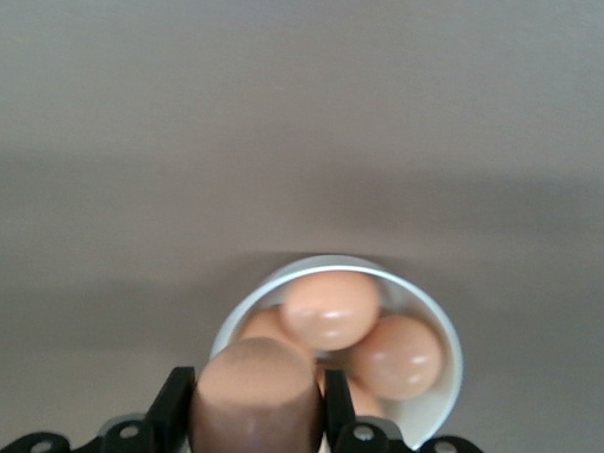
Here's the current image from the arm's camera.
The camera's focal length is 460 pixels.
the brown egg at pixel (256,417) distance from viewpoint (inches): 5
Distance (the surface at (47,113), the brown egg at pixel (256,417)) (inches): 7
camera depth of the surface at (481,10) (inches): 8
